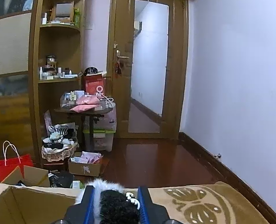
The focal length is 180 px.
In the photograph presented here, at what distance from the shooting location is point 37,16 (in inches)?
40.12

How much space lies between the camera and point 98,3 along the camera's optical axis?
1643mm

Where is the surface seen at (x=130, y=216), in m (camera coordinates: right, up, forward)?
(-0.003, -0.059, 0.088)

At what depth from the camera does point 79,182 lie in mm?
975

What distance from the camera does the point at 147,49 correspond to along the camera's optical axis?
192.7cm

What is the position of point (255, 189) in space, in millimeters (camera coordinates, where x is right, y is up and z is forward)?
(875, -494, 979)

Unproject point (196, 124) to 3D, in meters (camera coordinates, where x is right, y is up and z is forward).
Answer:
(0.652, -0.124, 1.902)

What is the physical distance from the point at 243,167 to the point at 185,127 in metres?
1.036

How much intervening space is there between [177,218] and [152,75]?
1.791 metres

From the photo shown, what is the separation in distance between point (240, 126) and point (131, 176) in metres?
0.968

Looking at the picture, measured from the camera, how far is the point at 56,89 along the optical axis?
138.4cm

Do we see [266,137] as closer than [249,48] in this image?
Yes

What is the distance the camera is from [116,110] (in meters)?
1.949

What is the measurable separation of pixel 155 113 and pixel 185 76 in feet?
1.932

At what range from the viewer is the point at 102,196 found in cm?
9.9

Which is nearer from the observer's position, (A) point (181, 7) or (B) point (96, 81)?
(B) point (96, 81)

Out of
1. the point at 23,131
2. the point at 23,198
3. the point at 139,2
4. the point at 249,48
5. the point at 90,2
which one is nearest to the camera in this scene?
the point at 23,198

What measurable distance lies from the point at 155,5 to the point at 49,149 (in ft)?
6.135

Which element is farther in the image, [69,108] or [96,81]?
[96,81]

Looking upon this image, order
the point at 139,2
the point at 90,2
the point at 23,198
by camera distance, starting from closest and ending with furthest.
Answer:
1. the point at 23,198
2. the point at 90,2
3. the point at 139,2

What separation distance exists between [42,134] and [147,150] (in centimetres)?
106.6

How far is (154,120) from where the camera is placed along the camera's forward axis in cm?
213.7

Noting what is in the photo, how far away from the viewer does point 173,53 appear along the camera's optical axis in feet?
6.434
